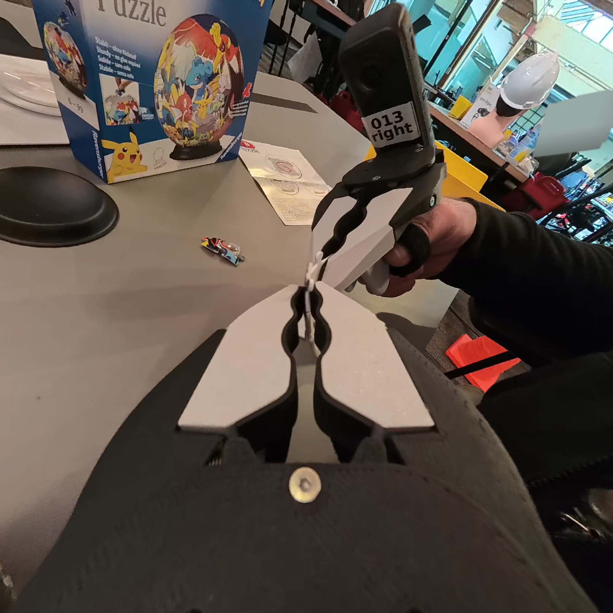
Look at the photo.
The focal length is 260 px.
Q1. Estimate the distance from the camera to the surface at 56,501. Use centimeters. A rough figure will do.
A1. It's roughly 12 centimeters from the lens.

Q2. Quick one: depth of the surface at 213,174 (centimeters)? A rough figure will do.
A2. 34 centimeters or so.

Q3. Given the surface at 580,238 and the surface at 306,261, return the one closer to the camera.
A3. The surface at 306,261 is closest.

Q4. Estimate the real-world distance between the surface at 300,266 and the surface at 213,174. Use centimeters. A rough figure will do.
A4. approx 17 centimeters

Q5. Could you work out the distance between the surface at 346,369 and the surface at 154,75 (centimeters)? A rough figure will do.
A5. About 30 centimeters.

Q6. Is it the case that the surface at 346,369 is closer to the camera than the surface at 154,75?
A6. Yep

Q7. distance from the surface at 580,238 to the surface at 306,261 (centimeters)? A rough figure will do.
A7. That's roughly 618 centimeters.

